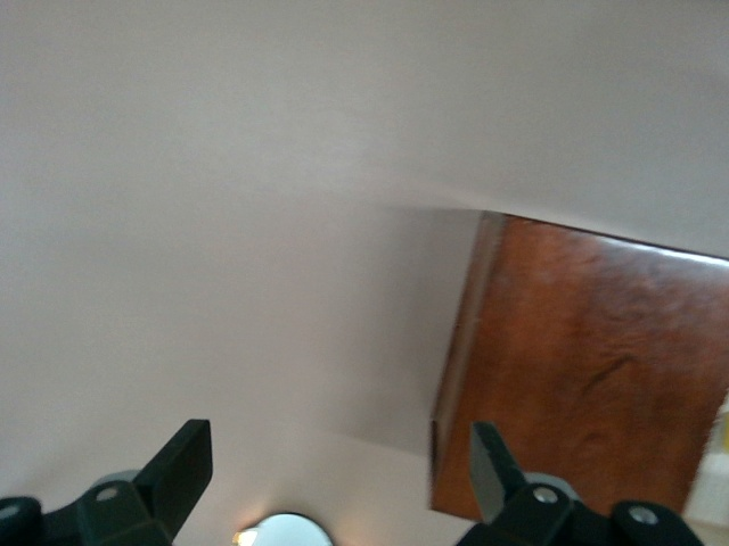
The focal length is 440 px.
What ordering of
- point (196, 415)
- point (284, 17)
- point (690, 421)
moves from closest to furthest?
point (690, 421) → point (284, 17) → point (196, 415)

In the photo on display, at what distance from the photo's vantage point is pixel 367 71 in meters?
0.64

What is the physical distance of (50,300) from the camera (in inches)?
30.59

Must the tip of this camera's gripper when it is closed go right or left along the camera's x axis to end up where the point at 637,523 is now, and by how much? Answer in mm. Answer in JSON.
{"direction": "right", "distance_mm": 67}

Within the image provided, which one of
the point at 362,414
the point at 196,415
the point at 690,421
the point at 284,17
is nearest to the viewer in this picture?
the point at 690,421

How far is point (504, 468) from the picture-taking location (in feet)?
0.38

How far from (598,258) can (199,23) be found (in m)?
0.65

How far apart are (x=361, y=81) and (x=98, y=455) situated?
31.87 inches

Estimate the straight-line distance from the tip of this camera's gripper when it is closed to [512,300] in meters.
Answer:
0.33

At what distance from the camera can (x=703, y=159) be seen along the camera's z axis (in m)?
0.59

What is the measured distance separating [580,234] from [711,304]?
0.463 feet

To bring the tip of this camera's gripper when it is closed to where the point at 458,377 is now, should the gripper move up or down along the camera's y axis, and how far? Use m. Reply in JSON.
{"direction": "down", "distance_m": 0.051}

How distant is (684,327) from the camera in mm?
430

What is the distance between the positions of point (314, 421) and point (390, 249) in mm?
316

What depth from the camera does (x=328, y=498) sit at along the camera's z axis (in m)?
0.76

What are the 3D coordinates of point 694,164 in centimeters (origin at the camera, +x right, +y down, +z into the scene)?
(44.3, -15.4, 59.4)

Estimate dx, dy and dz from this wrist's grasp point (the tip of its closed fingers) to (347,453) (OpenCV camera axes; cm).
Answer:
(-2.3, 23.3, 57.5)

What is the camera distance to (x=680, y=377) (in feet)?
1.44

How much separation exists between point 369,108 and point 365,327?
33.0cm

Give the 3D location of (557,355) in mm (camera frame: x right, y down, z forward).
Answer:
(195, 80, 453)

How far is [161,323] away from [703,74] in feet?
2.90

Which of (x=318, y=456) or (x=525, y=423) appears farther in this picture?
(x=318, y=456)

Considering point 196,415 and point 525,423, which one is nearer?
point 525,423

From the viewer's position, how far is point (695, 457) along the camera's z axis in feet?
1.47

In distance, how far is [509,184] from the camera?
24.90 inches

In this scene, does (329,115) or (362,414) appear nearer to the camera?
(329,115)

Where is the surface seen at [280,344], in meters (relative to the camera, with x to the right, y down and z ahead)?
(-0.143, 0.109, 0.725)
